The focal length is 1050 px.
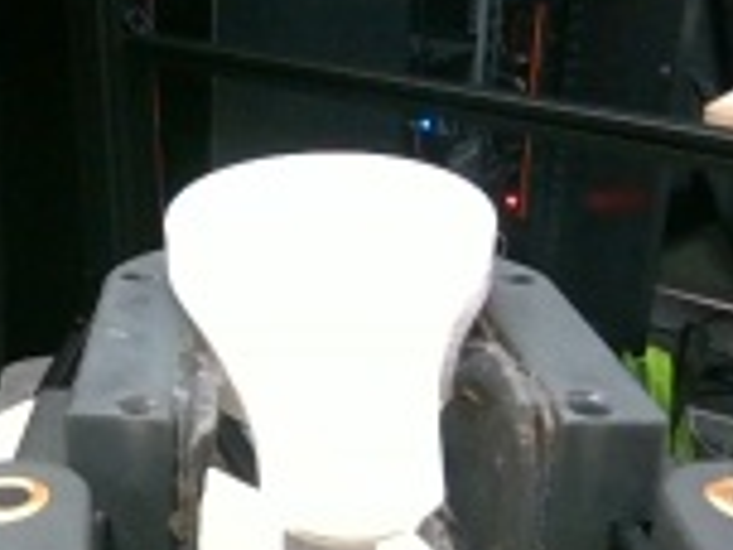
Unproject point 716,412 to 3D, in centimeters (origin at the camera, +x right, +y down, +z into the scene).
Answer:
(65.6, 26.3, 210.7)

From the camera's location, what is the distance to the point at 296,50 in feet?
5.710

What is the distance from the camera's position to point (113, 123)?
1607 millimetres

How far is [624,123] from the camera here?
1.141 meters

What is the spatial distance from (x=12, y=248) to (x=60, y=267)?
0.365ft

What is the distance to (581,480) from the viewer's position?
0.080 metres

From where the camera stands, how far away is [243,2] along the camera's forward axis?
5.705 feet

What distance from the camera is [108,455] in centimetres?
7.5

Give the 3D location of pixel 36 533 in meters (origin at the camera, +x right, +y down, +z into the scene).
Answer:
(-0.021, 0.017, 0.065)

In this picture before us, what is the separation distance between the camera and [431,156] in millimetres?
2113

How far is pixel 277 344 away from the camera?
0.262ft

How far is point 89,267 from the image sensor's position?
69.44 inches

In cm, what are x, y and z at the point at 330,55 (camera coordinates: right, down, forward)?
(-6.5, -35.9, 172.2)
